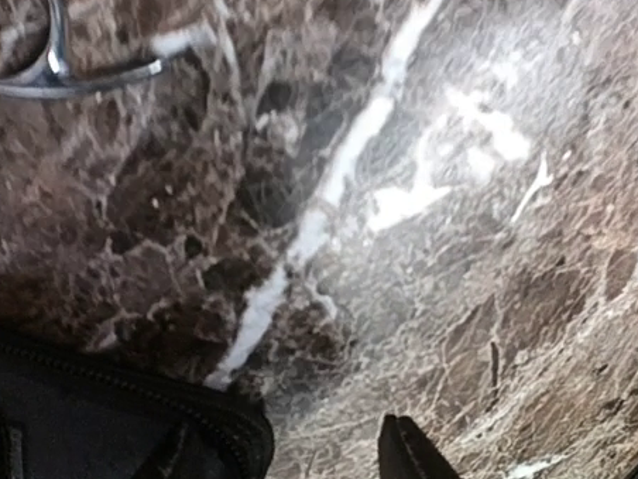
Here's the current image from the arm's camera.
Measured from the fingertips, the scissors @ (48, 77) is 3in away.
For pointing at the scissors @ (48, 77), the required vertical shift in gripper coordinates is up.
